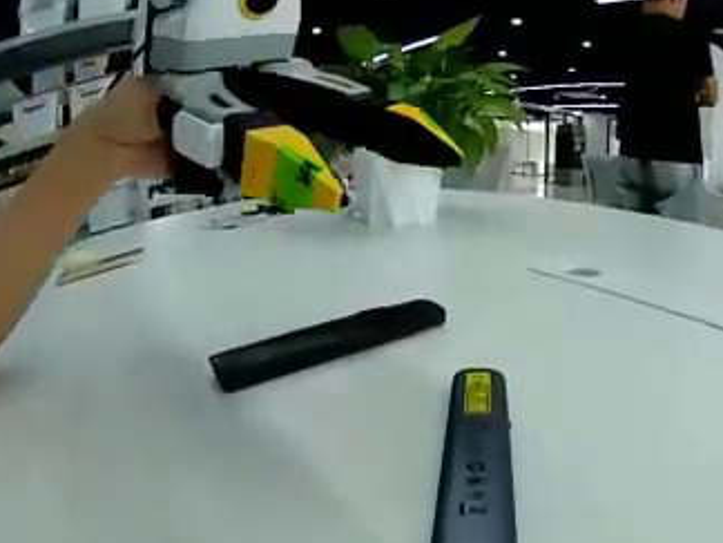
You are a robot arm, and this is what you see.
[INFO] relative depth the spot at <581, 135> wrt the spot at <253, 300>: 480 centimeters.
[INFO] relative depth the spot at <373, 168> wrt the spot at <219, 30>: 51 centimeters.
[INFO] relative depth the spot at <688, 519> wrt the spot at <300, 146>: -7 centimeters.
